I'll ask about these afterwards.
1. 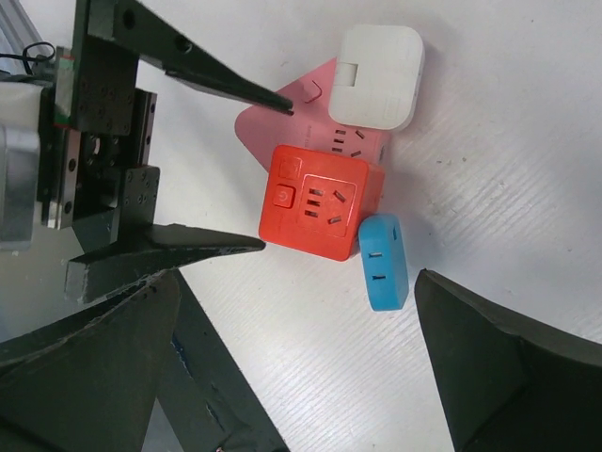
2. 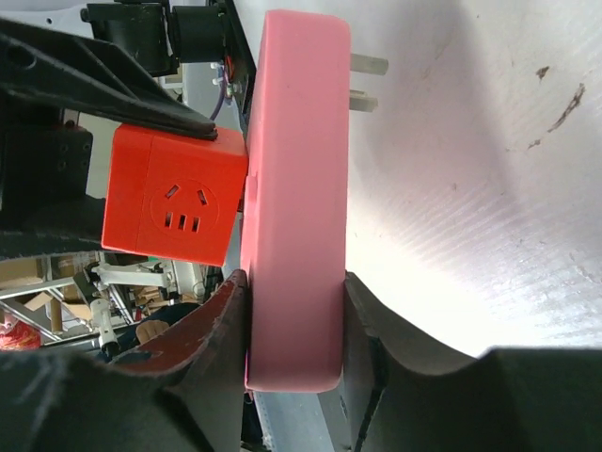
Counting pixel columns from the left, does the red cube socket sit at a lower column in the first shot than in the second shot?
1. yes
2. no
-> 2.
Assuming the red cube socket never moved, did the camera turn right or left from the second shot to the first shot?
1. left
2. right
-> 1.
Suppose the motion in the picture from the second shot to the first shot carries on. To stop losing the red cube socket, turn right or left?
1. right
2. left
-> 1.
